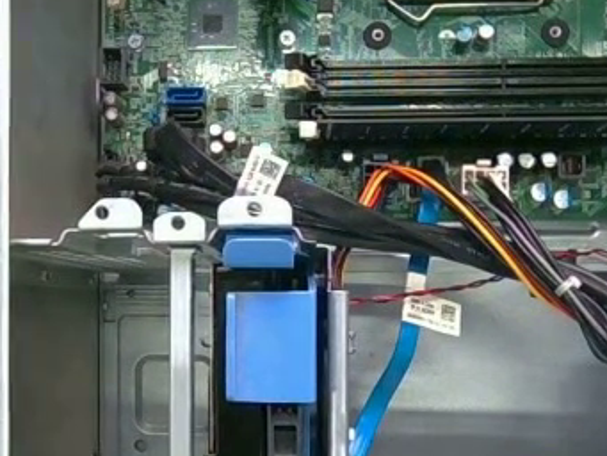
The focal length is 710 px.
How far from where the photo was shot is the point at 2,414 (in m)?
0.15

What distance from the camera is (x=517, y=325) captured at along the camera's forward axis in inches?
12.83

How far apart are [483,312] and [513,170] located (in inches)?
2.58

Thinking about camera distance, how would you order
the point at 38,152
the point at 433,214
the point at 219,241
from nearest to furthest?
1. the point at 219,241
2. the point at 38,152
3. the point at 433,214

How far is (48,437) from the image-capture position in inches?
9.36

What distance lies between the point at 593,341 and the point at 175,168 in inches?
6.38

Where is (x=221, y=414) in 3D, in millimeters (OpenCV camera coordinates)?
(-20, 45, 167)

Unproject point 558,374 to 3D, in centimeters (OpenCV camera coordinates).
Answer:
(11.6, 6.7, 32.3)

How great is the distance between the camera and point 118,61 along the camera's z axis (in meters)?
0.32

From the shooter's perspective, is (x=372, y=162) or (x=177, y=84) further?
(x=177, y=84)

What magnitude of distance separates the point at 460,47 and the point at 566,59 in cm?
4.4

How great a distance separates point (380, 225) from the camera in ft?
0.82

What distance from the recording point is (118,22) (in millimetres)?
321

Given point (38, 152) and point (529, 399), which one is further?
point (529, 399)

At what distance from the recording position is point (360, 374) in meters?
0.32

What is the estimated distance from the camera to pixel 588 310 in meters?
0.25

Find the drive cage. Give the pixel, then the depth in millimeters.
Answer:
[109,407], 314 millimeters
